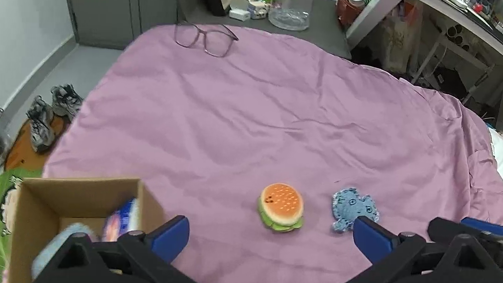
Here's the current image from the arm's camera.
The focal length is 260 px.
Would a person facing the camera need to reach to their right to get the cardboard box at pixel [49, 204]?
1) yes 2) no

1) yes

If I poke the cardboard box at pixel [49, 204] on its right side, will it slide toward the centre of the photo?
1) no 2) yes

1) no

